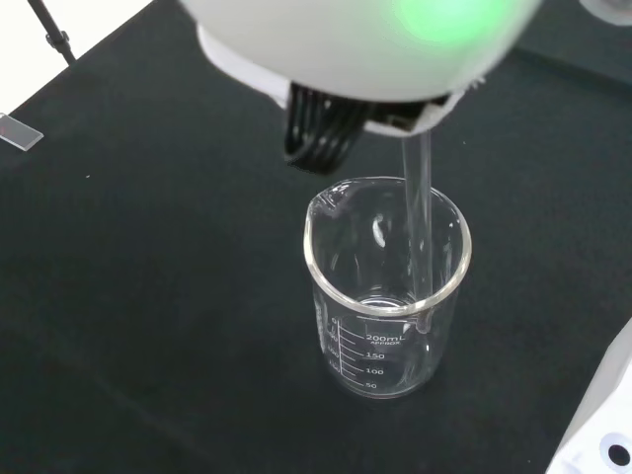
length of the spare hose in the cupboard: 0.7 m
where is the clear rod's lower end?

it's down inside the glass beaker.

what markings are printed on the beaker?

white volume lines and numbers

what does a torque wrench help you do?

it helps you tighten a bolt or nut to a set torque.

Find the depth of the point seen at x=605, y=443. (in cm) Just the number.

29.1

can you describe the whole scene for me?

a clear glass beaker stands on a black surface with a clear rod reaching down into it. a white piece of equipment with a green glow and some black cables hangs over it at the top. another white part pokes in at the lower right, and there's a bright white area in the top left corner.

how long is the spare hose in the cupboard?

the spare hose is 0.7 m long.

